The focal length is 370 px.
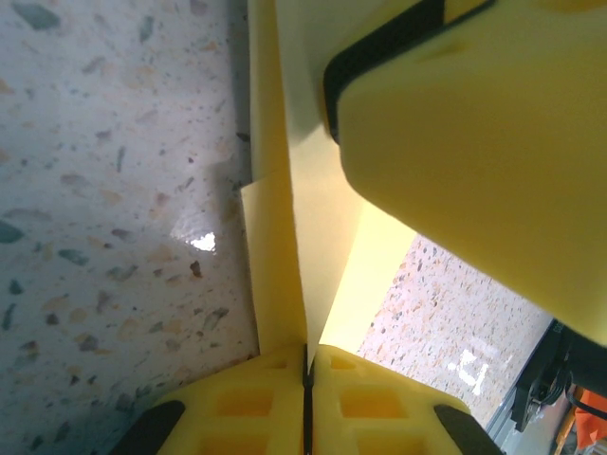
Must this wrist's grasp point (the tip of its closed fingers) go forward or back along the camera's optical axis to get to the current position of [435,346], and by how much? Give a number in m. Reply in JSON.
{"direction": "forward", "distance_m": 0.065}

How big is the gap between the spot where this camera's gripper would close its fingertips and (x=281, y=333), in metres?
0.014

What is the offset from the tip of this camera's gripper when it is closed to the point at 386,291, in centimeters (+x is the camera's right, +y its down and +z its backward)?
(2.5, -1.4, -2.3)

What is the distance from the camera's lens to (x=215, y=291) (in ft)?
0.235

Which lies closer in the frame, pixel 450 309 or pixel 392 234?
pixel 392 234

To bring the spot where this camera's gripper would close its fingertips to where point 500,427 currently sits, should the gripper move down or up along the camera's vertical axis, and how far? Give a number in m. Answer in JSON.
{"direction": "down", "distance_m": 0.134}

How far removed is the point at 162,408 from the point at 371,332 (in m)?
0.072

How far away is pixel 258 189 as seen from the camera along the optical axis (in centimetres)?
7.1

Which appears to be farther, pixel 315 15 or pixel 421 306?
pixel 421 306

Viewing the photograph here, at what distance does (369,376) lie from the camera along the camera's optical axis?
0.236ft

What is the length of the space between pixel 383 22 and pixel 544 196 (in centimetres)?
4.0

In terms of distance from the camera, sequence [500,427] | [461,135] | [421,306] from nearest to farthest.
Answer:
[461,135]
[421,306]
[500,427]

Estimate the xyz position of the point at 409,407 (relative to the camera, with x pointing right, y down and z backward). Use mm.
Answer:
(18, 30, -62)

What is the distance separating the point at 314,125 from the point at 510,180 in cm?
4.2

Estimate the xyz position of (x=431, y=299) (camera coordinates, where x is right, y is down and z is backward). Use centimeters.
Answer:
(4.9, 2.8, -14.2)

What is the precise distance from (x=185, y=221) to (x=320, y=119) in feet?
0.106

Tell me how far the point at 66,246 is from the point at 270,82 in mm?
42

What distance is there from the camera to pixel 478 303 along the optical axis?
0.183m

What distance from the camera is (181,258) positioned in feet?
0.212

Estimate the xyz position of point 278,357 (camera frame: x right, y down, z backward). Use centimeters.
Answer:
(-0.5, 2.9, -8.1)

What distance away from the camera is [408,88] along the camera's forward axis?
40 mm

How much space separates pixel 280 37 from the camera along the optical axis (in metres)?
0.063

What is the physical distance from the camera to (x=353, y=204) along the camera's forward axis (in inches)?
3.49

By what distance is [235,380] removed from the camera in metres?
0.071

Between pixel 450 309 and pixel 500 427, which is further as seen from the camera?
pixel 500 427

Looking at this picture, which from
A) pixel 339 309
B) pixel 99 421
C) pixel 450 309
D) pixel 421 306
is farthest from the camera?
pixel 450 309
